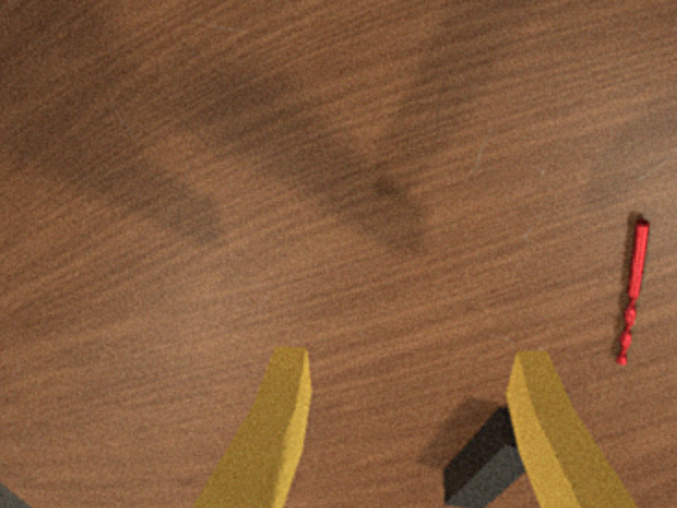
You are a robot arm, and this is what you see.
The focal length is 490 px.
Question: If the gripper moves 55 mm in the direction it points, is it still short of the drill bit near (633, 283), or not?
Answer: No.

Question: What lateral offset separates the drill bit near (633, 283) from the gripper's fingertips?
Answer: Right by 90 mm.

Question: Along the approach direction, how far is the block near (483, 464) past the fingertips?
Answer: 30 mm.

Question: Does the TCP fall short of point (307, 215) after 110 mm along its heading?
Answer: No.

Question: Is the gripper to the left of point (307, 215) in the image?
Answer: No.

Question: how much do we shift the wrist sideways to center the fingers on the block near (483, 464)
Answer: Right by 40 mm.

